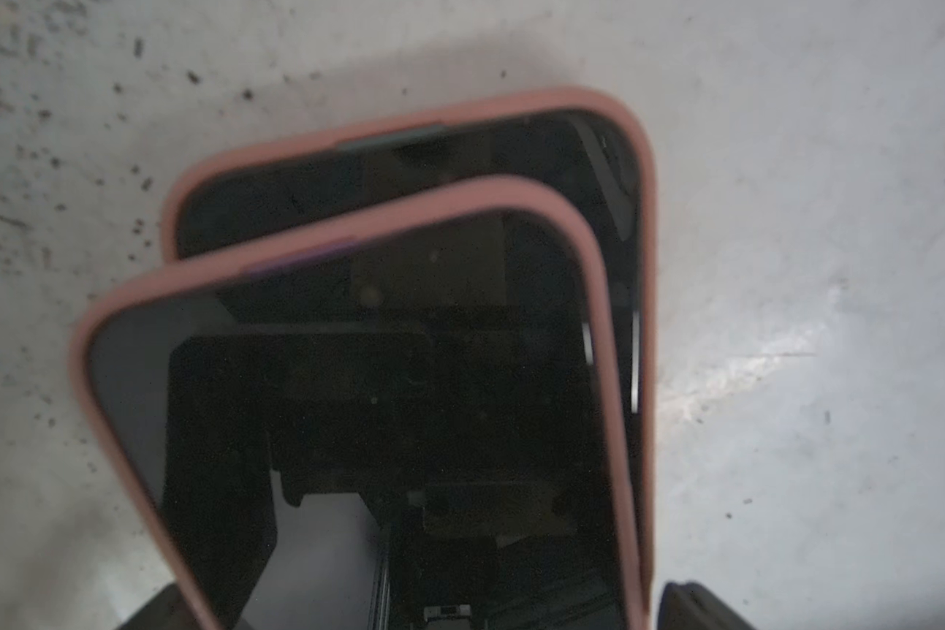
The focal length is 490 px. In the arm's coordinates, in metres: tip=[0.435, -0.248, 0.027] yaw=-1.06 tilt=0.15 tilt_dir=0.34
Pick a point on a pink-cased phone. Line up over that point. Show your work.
Pink-cased phone: pixel (336, 136)
Where the gripper would land: (415, 559)
Error right in the picture ≈ -0.011 m
Error up in the picture ≈ 0.078 m
Picture right, in the arm's axes = (cos(yaw), sin(yaw)) = (cos(-1.06), sin(-1.06)) = (0.489, -0.872)
Picture up, in the arm's axes = (-sin(yaw), cos(yaw)) = (0.872, 0.489)
Move = error right × picture right + error up × picture up = -0.011 × (0.489, -0.872) + 0.078 × (0.872, 0.489) = (0.063, 0.048) m
Goal = tip + move = (0.435, -0.248) + (0.063, 0.048) = (0.498, -0.200) m
Length of the move = √(0.063² + 0.048²) = 0.079 m
Lined up to begin with (within 0.02 m)? 0.079 ≥ 0.02, so no
